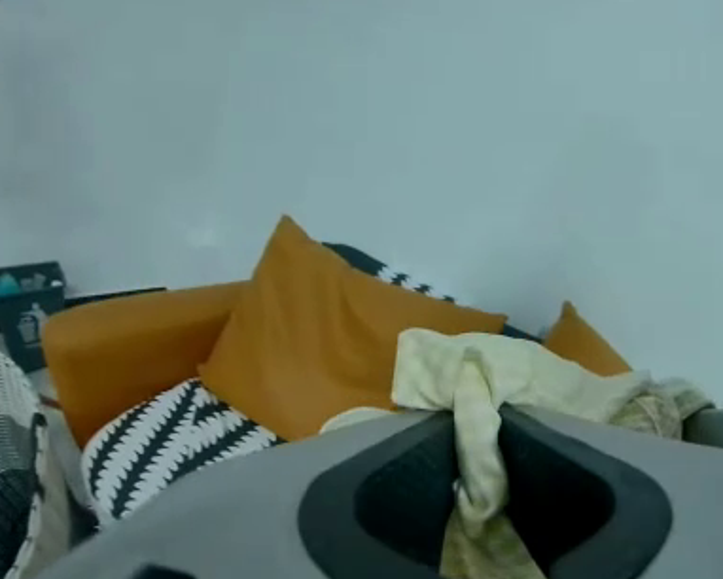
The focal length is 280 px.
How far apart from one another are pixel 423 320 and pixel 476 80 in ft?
1.94

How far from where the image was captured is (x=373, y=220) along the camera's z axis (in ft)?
2.48

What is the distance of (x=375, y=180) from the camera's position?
73.6 centimetres

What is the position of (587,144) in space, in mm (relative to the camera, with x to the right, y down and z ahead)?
(472, -322, 441)

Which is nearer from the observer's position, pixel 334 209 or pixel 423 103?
pixel 423 103

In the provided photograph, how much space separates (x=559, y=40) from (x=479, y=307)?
70.4cm

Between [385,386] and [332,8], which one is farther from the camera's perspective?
[332,8]

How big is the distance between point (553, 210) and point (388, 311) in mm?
418

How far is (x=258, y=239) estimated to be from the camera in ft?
3.31

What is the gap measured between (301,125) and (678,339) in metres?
1.19

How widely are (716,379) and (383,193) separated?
978 mm

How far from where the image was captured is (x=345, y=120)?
0.76m

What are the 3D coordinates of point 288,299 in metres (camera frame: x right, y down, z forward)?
(-0.131, 0.019, 0.540)

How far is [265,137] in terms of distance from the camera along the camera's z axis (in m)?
0.93

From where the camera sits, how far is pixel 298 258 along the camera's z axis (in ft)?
1.84

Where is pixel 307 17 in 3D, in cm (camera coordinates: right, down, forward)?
(-26.4, -91.3, 79.0)

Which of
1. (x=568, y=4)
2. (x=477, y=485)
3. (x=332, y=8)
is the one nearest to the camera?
(x=477, y=485)

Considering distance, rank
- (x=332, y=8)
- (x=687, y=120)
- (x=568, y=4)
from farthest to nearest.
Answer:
(x=332, y=8), (x=568, y=4), (x=687, y=120)

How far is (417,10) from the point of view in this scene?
59.8 centimetres

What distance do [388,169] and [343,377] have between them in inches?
20.31

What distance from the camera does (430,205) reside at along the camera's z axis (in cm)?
66.4

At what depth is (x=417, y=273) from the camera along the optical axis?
709mm

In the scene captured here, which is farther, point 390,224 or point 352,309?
point 390,224
